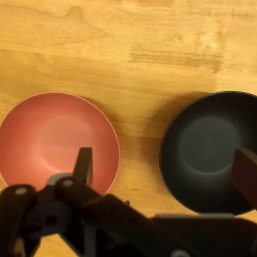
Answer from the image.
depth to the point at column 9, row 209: 9.4 cm.
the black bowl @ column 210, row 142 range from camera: 41.0 cm.
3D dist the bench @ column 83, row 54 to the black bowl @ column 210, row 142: 23.4 cm.
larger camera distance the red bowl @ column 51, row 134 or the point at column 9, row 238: The red bowl @ column 51, row 134.
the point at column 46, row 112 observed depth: 38.7 cm.
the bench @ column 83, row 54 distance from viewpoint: 38.3 cm.
